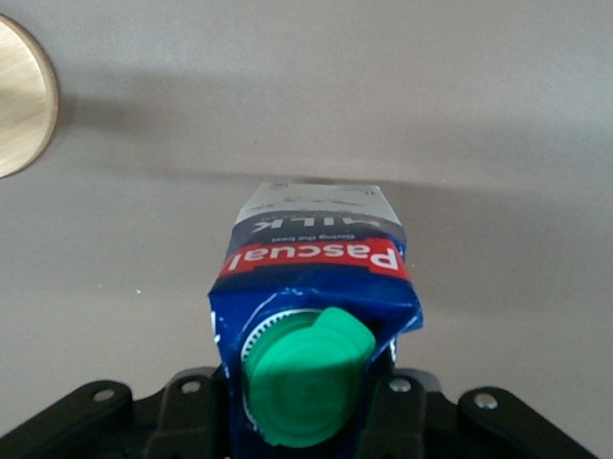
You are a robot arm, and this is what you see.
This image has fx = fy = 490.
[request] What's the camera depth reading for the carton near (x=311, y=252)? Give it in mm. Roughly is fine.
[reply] 152 mm
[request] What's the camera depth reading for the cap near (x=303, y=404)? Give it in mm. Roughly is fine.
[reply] 116 mm
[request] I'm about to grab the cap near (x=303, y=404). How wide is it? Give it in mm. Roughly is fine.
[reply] 29 mm
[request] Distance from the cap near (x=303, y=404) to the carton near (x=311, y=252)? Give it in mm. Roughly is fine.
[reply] 48 mm
